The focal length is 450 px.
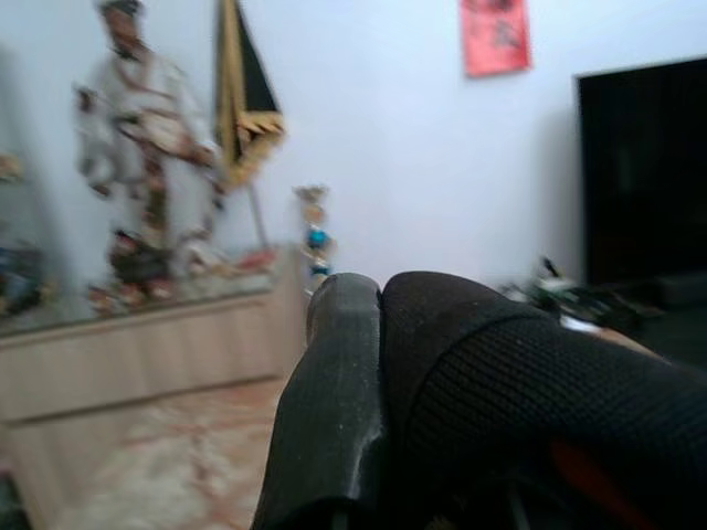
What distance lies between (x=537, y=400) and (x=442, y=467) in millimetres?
22

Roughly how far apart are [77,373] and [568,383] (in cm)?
101.2

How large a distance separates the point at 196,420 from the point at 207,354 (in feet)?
0.496

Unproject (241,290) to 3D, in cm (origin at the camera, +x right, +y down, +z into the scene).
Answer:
(-23.1, 5.3, 89.7)

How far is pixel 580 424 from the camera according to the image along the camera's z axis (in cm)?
7.7

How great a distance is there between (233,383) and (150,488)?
0.297m

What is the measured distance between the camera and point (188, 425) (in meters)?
0.752

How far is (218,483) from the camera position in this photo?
0.582 m

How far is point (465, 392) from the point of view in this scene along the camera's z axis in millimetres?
86

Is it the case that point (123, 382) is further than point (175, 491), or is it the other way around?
point (123, 382)

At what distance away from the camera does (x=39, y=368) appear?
87.3cm

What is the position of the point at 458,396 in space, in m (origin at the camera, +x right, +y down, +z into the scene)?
(0.019, 0.025, 0.085)

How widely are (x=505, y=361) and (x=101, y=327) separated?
3.073 ft

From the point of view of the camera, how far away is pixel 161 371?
890mm

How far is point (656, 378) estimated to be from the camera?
8.1 cm

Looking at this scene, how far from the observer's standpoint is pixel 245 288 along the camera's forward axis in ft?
2.990

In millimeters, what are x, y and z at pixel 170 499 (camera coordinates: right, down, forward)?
(-238, 299, 568)

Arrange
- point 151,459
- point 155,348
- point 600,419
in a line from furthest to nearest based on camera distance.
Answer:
1. point 155,348
2. point 151,459
3. point 600,419

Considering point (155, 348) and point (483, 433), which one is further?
point (155, 348)

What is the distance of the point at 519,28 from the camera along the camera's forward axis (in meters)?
1.296

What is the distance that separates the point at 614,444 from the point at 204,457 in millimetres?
672

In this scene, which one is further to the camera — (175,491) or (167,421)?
(167,421)

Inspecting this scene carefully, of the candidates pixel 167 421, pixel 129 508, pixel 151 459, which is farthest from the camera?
pixel 167 421
